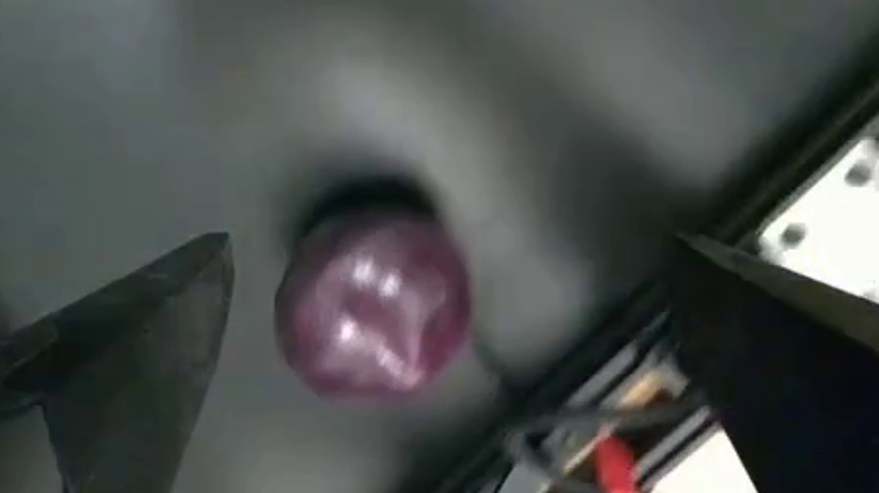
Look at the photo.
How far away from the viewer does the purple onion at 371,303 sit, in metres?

0.196

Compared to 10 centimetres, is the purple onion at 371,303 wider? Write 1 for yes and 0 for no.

0

